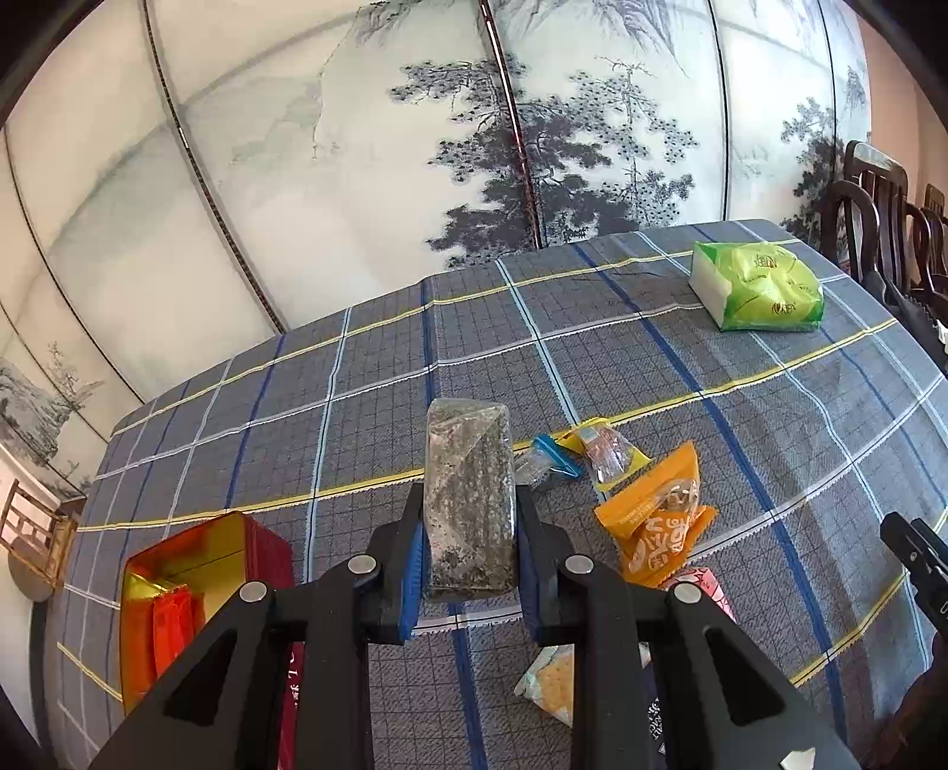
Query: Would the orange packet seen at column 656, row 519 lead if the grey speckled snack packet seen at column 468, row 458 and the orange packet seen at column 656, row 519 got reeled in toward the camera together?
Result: No
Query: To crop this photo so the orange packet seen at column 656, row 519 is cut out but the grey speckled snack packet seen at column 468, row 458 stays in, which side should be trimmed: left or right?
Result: Right
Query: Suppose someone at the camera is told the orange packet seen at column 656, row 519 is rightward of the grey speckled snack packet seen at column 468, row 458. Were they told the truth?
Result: Yes
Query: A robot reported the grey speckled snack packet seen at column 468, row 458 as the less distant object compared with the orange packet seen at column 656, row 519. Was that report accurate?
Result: Yes
